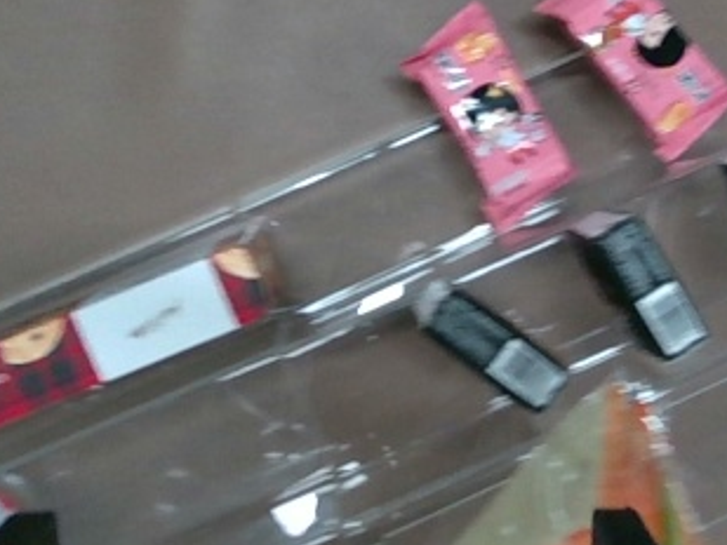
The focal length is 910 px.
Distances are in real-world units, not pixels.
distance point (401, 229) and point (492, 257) approximately 6 centimeters
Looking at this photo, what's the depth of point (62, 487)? approximately 58 centimeters
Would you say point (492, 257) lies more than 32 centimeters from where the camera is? yes
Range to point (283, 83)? approximately 56 centimeters
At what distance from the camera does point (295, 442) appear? approximately 59 centimeters
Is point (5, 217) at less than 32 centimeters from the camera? no
